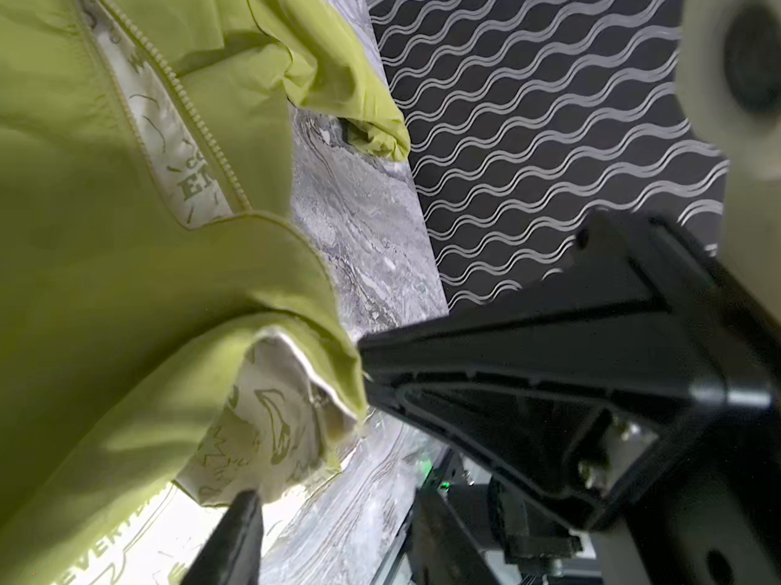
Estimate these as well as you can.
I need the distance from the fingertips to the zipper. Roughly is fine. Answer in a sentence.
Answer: I estimate 23 cm.
